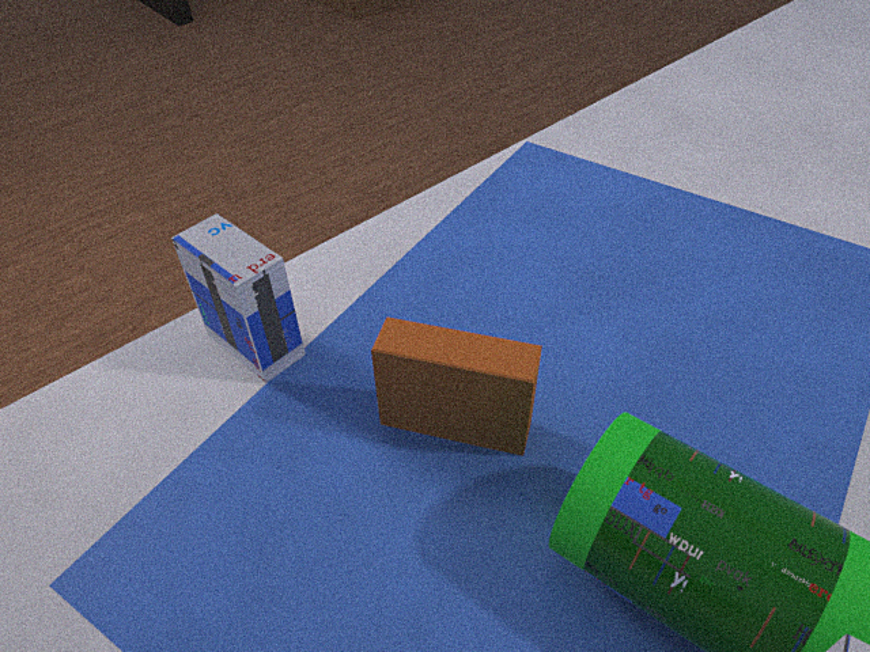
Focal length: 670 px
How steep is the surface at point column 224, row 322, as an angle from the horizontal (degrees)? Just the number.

90

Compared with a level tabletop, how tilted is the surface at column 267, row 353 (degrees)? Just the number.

90

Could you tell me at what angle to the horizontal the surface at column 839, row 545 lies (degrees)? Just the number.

17

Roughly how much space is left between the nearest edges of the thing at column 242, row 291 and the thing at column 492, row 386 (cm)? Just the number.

5.5

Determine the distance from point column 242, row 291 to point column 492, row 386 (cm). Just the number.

12.0

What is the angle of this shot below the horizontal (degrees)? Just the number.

46

